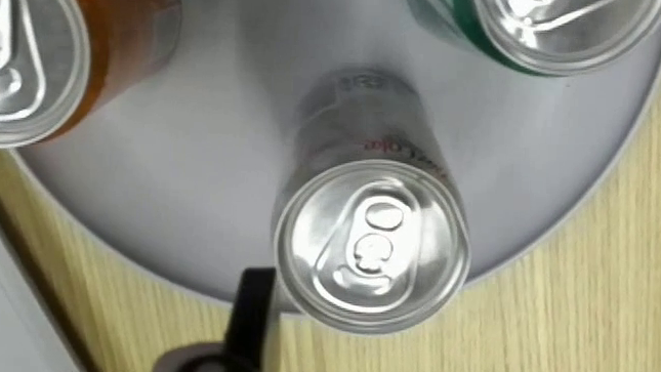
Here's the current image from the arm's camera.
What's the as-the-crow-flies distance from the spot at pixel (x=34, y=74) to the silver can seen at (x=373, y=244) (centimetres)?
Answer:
9.8 centimetres
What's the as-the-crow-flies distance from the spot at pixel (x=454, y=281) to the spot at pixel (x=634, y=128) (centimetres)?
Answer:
12.4 centimetres
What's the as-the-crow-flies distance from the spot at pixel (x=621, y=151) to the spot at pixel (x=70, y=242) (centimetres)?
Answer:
22.9 centimetres
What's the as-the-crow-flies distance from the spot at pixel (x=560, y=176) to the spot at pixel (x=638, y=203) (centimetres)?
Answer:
4.1 centimetres
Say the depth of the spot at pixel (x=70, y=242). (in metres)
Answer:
0.319 metres
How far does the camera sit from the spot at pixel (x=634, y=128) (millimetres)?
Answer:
287 millimetres
